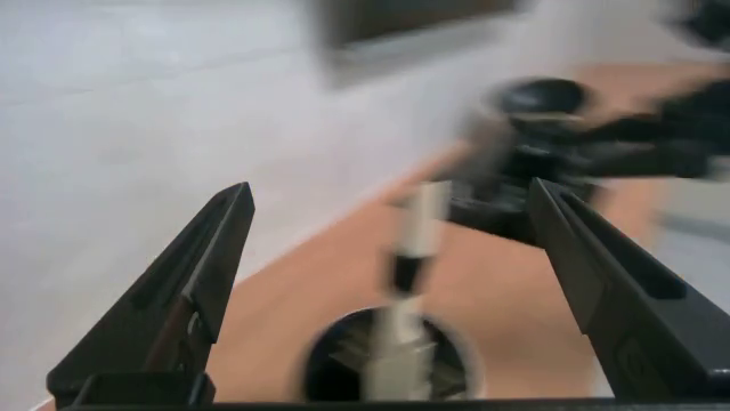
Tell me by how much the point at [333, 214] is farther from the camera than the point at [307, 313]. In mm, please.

242

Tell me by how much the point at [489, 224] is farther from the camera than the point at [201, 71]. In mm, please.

277

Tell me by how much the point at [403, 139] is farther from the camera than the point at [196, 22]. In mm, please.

470

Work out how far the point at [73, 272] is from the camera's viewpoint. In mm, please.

489

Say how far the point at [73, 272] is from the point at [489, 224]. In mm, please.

742

